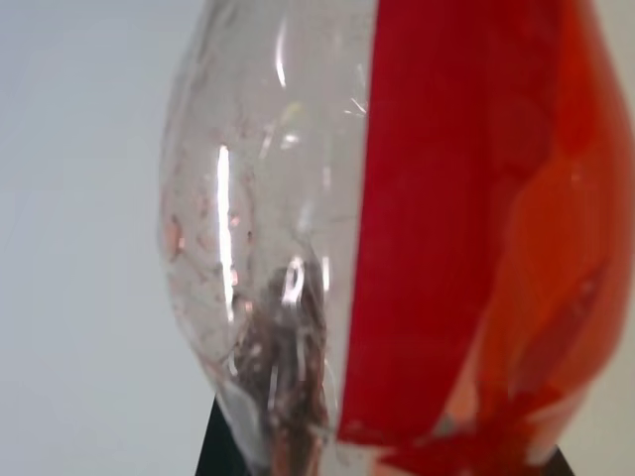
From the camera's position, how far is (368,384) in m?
0.170
